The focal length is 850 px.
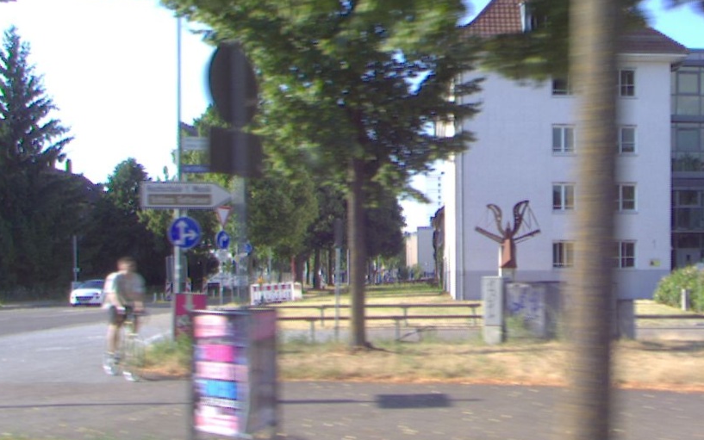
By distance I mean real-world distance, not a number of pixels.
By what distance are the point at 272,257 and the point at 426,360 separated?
40.0 meters

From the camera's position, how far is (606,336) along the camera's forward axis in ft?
14.0

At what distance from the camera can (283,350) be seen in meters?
6.93

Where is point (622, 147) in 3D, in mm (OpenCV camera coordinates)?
(1445, -380, 4391)

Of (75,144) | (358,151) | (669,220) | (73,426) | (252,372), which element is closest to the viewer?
(252,372)

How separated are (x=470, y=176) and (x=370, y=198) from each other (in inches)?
925

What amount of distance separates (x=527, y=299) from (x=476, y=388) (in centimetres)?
695

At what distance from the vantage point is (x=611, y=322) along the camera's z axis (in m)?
4.29

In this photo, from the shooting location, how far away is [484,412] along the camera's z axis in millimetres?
8841

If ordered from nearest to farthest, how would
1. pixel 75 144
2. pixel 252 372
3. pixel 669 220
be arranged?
pixel 252 372 < pixel 669 220 < pixel 75 144

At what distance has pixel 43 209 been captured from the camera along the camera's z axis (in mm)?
64141

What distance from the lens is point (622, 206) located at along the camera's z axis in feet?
14.3

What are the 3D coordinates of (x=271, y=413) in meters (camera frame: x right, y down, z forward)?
(-0.61, 1.46, 6.71)

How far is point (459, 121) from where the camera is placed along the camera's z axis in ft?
51.3

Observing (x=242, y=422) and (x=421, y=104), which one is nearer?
(x=242, y=422)

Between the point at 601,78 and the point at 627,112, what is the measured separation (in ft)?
0.75

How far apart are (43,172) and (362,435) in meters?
60.4

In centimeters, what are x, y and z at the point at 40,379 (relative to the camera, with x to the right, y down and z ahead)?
(-451, 229, 1336)

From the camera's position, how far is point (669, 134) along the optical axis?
3983 centimetres

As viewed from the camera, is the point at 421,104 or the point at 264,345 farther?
the point at 421,104

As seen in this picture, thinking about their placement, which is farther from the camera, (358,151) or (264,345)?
(358,151)

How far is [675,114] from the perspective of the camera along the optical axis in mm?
40517

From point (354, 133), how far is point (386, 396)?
6.97 metres
